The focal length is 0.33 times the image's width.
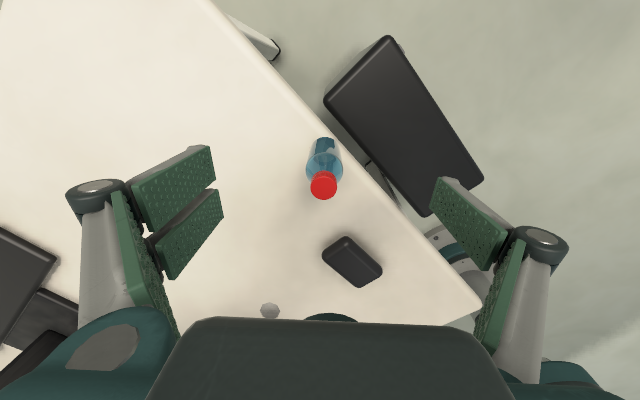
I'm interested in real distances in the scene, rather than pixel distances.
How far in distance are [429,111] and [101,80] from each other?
0.585 metres

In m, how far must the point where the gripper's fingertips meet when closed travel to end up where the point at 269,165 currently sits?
0.158

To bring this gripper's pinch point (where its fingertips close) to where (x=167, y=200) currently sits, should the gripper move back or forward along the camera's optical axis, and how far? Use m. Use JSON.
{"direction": "back", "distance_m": 0.053}

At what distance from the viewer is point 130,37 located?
0.246 meters

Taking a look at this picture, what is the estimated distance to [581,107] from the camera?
3.066 feet

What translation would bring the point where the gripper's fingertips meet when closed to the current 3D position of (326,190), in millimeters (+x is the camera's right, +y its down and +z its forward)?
(2, 0, 28)

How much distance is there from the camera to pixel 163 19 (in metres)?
0.238

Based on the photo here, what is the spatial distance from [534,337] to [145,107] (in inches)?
15.02

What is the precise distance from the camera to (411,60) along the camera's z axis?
87.5 cm

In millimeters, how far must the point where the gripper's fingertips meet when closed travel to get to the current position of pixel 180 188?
94

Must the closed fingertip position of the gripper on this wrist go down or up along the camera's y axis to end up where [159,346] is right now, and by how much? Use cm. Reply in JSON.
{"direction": "down", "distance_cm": 3.6}

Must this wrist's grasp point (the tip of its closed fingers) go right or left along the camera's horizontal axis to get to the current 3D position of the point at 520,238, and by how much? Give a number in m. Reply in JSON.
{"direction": "right", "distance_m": 0.088}

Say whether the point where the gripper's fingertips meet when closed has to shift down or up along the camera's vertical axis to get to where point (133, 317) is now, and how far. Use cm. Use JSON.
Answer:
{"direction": "down", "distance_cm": 3.3}

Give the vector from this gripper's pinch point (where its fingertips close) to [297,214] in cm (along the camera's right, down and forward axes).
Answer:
(-3.8, 3.1, 17.2)

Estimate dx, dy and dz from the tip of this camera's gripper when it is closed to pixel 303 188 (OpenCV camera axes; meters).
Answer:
(-0.027, -0.007, 0.151)

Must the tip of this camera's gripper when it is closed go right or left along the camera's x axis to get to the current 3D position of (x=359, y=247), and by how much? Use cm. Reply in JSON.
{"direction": "right", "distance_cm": 5.8}

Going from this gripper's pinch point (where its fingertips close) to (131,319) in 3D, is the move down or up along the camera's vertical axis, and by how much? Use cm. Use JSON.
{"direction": "down", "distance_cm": 3.3}

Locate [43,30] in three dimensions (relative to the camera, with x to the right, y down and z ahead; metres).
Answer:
(-0.295, -0.181, 0.246)

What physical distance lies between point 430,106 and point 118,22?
1.821 ft

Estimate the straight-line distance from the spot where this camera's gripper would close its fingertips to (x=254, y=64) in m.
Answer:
0.179
